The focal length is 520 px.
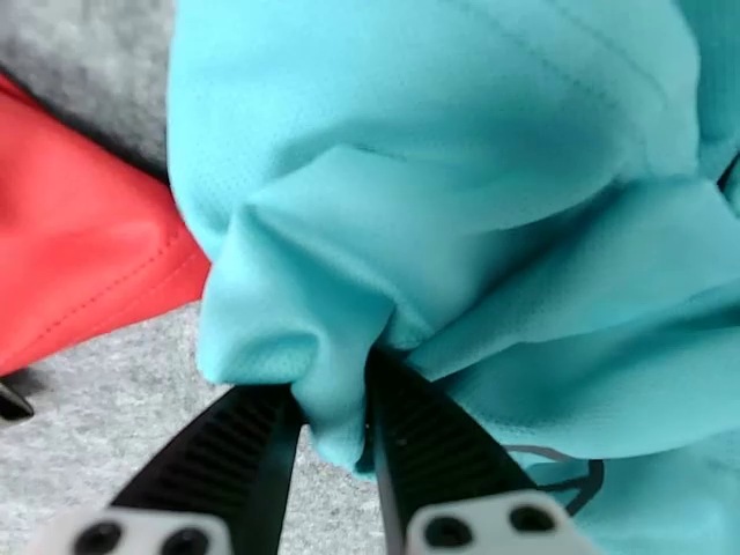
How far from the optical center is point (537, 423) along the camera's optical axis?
0.12 m

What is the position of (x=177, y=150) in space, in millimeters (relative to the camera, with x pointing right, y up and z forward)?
(-34, 23, 99)

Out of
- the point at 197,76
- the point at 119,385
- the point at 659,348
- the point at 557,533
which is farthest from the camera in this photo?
the point at 119,385

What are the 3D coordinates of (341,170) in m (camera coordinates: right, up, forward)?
(-0.003, 0.019, 0.099)

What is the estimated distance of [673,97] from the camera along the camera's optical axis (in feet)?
0.31

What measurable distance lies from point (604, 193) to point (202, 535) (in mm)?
94

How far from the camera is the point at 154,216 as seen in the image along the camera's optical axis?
0.11 meters

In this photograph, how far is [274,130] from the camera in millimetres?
96

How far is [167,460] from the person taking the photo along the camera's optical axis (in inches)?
3.49

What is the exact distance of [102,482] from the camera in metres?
0.19

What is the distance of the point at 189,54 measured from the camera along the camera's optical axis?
0.302ft

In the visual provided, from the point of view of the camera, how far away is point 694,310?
11.8cm

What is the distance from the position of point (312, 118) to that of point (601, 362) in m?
0.09

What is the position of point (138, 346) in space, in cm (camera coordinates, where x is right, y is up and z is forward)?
(-6.1, -2.1, 14.8)

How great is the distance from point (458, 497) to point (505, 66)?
0.236 ft

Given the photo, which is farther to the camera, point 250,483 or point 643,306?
point 643,306

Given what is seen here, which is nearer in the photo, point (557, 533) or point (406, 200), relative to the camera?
point (557, 533)

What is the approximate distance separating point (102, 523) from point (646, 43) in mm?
113

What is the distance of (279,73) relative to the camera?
0.09 metres

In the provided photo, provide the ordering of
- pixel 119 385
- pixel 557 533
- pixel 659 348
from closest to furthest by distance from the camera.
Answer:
pixel 557 533 < pixel 659 348 < pixel 119 385

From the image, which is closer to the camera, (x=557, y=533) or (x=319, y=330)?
(x=557, y=533)

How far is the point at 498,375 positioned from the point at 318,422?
4.5 cm

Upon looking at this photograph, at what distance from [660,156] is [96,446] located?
182 mm
